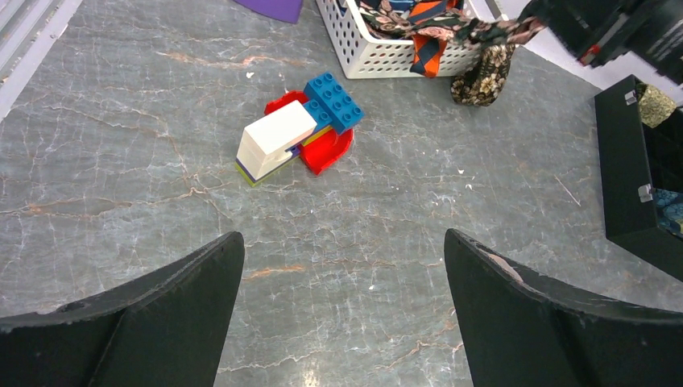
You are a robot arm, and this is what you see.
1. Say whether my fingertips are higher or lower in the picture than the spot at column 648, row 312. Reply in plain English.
In the picture, the fingertips appear higher than the spot at column 648, row 312.
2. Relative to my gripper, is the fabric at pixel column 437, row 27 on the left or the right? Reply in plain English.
Right.
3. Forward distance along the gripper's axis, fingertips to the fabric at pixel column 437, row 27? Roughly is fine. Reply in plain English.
341 millimetres more.
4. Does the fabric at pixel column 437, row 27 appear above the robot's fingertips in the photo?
Yes.
